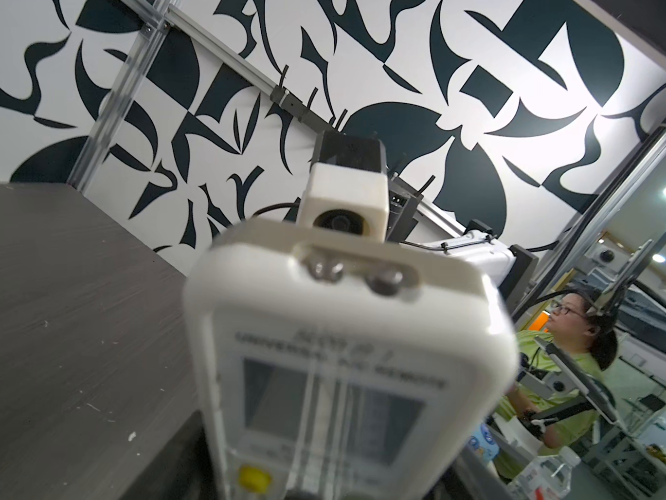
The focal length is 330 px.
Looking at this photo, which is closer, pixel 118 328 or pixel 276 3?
pixel 118 328

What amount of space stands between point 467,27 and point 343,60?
0.260 meters

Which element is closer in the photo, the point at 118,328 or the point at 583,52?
the point at 118,328

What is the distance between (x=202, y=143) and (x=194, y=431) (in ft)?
2.570

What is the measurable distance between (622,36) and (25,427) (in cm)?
105.9

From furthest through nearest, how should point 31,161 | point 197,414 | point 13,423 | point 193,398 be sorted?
point 31,161, point 193,398, point 13,423, point 197,414

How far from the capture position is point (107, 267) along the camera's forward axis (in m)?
0.582

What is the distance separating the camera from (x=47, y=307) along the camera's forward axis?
0.436m

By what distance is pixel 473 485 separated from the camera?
0.069 metres

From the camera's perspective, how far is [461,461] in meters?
0.075

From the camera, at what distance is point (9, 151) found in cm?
58.5

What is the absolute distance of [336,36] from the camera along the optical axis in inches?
27.78

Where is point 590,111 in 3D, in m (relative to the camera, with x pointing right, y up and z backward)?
(0.525, 0.266, -0.700)

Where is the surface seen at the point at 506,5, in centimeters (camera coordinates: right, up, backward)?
(34.9, 46.5, -67.8)

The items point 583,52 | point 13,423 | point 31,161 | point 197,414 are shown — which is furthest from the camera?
point 583,52

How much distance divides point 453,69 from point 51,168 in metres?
0.906

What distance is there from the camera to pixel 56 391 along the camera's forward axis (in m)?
0.360

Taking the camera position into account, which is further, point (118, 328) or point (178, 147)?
point (178, 147)

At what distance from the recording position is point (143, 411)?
16.25 inches

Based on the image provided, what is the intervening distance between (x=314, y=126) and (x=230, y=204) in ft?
0.860

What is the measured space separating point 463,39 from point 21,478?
918mm

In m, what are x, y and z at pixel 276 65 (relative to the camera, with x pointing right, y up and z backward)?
(-0.129, 0.389, -0.720)

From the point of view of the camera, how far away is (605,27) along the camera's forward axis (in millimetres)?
674
